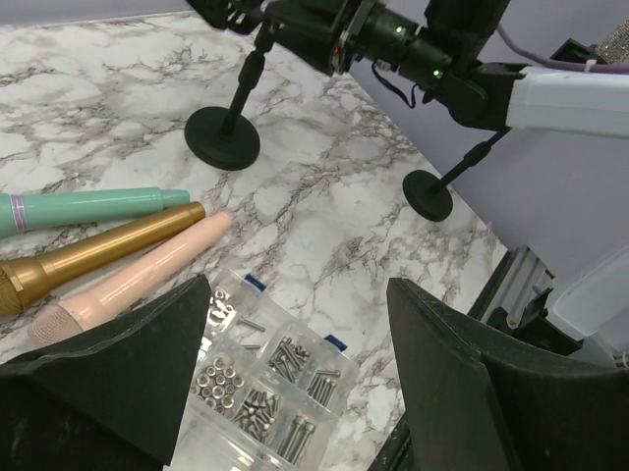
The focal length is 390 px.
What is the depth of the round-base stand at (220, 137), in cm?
53.2
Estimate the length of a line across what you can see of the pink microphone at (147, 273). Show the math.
Actual span ≈ 22.2 cm
Edge pixels: (31, 339), (225, 231)
Span in pixels = √((225 - 31)² + (339 - 231)²) = 222 px
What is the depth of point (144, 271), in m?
0.392
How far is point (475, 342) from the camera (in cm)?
8.3
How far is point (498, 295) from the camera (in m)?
0.693
